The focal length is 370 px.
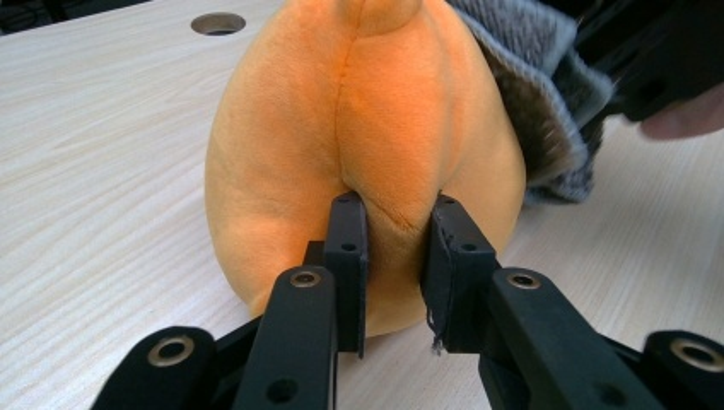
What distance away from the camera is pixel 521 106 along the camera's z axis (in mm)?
136

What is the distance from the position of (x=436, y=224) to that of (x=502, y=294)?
26 millimetres

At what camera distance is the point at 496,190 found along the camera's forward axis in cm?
12.8

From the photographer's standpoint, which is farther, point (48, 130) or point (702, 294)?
point (48, 130)

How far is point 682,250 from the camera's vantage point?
0.697 ft

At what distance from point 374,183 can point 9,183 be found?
229 millimetres

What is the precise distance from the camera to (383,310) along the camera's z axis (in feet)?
0.35

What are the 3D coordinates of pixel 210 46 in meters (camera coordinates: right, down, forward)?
(-0.132, -0.138, 0.320)

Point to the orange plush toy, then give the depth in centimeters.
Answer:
(359,146), 9.1 centimeters

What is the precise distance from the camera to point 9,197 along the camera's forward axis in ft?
0.65

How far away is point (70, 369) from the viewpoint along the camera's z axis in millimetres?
146

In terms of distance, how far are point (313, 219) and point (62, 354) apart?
13.1cm

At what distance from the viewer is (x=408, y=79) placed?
8.7 centimetres

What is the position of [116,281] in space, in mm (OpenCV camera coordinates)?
(-115, 35, 172)

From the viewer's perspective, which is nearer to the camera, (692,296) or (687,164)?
(692,296)

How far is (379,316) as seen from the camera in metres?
0.11

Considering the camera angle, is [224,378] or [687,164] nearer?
[224,378]

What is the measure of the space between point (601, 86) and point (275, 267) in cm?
13.2
